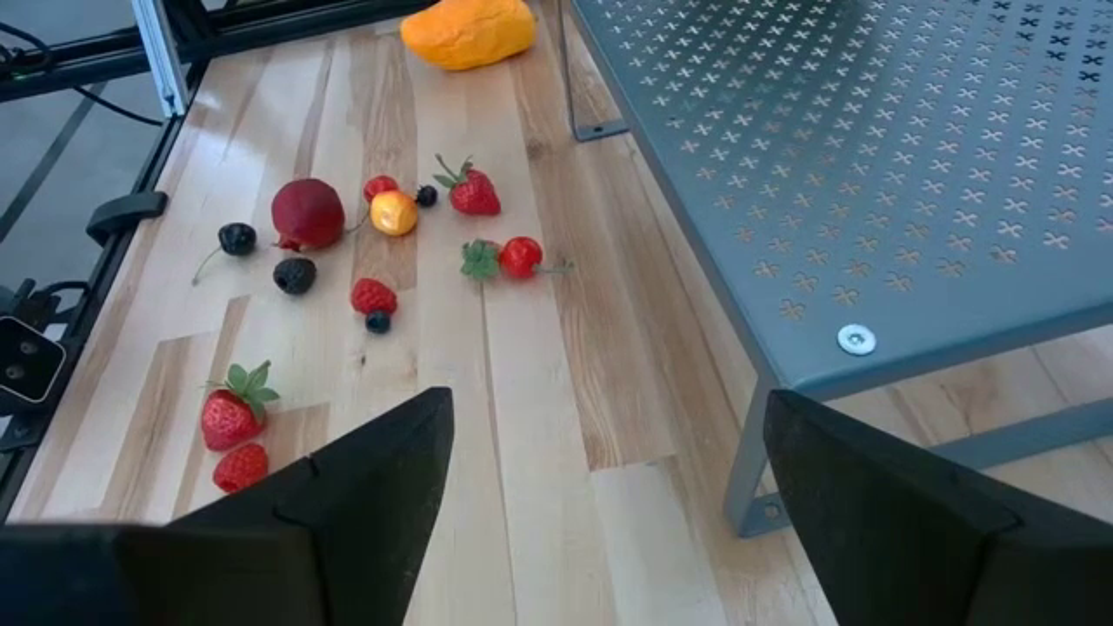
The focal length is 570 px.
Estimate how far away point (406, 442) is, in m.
0.08
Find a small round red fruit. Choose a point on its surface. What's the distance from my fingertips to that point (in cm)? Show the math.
Where the fingertips would meet: pixel (615, 412), depth ~ 10.9 cm
Small round red fruit: pixel (519, 254), depth ~ 34.6 cm
Ahead = object depth - fingertip depth = 34.6 - 10.9 = 23.7 cm
Right of the fingertips ~ -3.5 cm
Down from the fingertips ~ -5.5 cm
Straight-line distance = sqrt(ahead**2 + right**2 + down**2) = sqrt(23.7**2 + (-3.5)**2 + (-5.5)**2) = 24.6 cm
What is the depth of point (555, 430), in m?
0.29
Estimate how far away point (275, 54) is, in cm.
60.0
